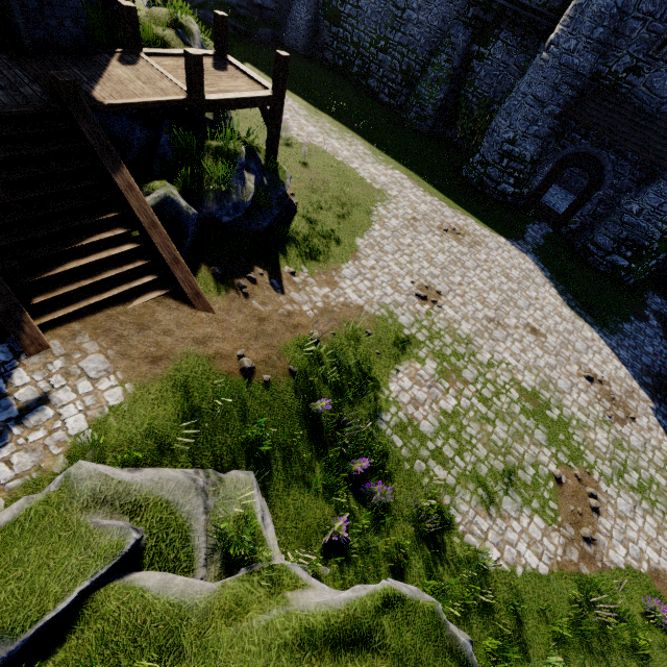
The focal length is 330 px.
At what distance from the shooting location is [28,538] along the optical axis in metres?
4.25

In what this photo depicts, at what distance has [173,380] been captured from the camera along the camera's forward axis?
660cm

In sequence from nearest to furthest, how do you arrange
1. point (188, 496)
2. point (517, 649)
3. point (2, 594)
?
point (2, 594) → point (188, 496) → point (517, 649)

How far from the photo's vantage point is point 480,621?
7035 mm

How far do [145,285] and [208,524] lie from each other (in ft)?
17.1

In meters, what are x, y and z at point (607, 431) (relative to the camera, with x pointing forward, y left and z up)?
(11.22, -9.20, -3.31)

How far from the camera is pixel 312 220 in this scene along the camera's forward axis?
14.0 metres

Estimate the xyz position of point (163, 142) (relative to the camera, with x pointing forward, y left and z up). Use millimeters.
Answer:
(8828, 4511, 5062)

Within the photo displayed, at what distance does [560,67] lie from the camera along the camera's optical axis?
1655cm

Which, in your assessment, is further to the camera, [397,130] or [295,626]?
[397,130]

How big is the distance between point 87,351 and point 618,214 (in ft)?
79.1

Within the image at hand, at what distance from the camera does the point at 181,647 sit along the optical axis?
4070mm

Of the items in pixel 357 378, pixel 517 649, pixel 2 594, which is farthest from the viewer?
pixel 357 378

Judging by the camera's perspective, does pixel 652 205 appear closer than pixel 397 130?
Yes

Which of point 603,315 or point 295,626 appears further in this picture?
point 603,315

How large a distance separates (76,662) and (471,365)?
11115 millimetres

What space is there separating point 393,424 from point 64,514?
7.07m

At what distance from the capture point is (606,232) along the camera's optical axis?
18.5 m

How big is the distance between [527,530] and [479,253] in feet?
38.4

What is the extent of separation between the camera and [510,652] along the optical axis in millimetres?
6844

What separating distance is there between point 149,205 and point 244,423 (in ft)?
17.6

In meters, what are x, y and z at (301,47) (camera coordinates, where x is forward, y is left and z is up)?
(27.77, 2.65, 23.82)

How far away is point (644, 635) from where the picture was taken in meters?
7.25
